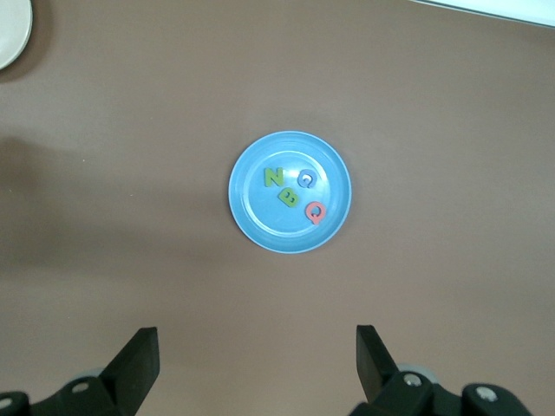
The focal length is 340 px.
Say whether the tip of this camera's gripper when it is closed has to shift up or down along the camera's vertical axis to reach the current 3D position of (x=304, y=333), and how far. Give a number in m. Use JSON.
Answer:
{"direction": "down", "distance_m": 0.158}

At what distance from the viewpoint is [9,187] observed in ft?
1.80

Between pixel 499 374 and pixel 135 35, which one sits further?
pixel 499 374

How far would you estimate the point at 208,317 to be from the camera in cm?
57.9

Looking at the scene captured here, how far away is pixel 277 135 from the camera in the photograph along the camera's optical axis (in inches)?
21.18

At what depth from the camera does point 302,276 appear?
580mm

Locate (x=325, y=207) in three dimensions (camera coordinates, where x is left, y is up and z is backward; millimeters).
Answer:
(-77, 3, -562)

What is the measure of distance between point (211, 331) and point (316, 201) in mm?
290

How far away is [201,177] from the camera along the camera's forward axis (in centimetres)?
55.8

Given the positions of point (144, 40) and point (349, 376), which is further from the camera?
point (349, 376)

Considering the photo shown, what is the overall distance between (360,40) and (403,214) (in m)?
0.30

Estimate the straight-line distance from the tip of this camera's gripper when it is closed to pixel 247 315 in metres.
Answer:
0.44

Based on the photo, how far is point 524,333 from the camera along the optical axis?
0.60 metres

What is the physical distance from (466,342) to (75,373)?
0.70 meters

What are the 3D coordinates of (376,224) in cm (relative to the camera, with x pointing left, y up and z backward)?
(-16.7, -2.5, -57.6)

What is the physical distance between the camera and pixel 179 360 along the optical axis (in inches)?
22.99

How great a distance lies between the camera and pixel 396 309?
1.942 feet

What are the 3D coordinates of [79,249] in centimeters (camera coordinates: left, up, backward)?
(33.8, -6.7, -56.2)

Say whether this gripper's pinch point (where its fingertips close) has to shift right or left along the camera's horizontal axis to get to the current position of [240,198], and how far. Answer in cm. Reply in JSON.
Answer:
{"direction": "left", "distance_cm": 5.3}

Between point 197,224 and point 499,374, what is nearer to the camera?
point 197,224

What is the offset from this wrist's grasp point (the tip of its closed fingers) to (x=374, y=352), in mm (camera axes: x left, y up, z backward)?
(-45, 7, 41)

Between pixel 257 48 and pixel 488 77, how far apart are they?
0.39m

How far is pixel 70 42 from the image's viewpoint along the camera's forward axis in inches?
20.89

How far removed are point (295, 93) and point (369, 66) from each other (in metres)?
0.13

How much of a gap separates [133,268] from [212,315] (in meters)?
0.15
